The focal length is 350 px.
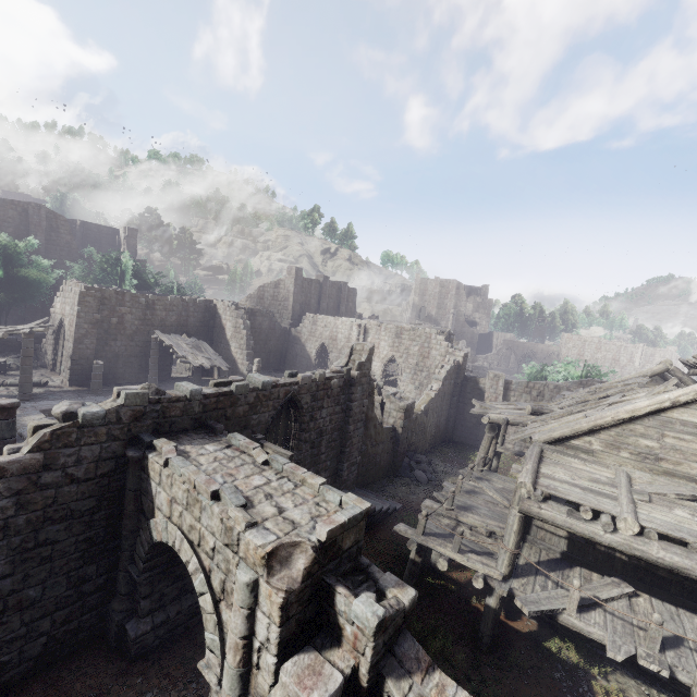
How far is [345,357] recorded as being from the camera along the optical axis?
16.9 meters

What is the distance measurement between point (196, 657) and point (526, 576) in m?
8.74

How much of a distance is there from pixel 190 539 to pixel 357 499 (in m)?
3.37

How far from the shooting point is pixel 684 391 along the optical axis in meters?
9.39

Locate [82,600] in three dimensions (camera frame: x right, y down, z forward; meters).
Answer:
(-6.17, 5.84, 8.08)

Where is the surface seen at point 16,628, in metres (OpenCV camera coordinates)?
(-6.79, 5.75, 7.14)

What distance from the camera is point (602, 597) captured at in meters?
8.96

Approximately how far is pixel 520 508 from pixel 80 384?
1079 inches

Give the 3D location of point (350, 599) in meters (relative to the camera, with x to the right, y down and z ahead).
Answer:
(0.03, 3.93, 5.45)

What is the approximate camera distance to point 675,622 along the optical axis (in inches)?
338

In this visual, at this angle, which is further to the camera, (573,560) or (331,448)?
(331,448)

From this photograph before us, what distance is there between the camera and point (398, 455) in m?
20.7

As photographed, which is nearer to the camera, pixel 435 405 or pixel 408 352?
pixel 435 405

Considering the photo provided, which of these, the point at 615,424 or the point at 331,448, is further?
the point at 331,448

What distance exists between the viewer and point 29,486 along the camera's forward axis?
695 cm

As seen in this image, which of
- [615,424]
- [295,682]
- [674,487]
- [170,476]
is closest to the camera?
[295,682]

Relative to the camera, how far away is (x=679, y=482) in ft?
30.5

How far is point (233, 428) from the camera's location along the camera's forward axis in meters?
10.9

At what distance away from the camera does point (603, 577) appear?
32.4ft

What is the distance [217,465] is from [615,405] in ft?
39.7

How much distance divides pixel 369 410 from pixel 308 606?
40.0ft

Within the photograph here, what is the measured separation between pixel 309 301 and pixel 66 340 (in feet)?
78.7

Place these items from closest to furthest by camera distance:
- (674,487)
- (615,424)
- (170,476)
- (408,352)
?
(170,476) < (674,487) < (615,424) < (408,352)
